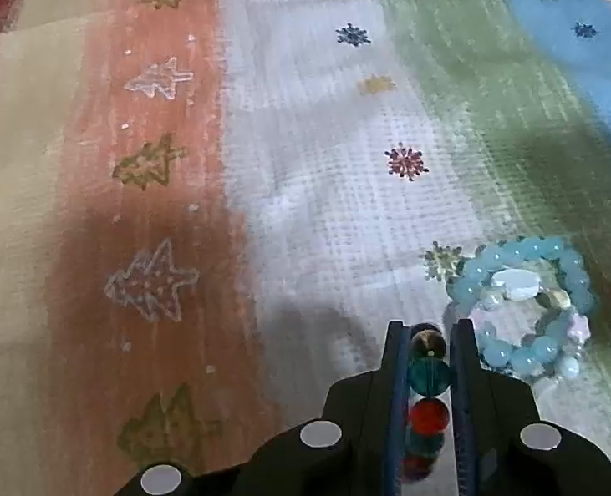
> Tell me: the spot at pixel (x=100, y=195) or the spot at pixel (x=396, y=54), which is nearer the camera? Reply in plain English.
The nearer one is the spot at pixel (x=100, y=195).
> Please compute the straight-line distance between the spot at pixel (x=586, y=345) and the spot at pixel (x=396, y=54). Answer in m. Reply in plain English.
About 0.211 m apart.
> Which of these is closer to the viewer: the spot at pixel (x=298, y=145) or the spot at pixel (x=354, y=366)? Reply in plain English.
The spot at pixel (x=354, y=366) sits closer.
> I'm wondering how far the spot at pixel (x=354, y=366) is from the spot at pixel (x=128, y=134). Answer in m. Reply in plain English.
Estimated: 0.174 m.
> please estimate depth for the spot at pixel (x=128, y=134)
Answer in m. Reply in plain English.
About 0.269 m.
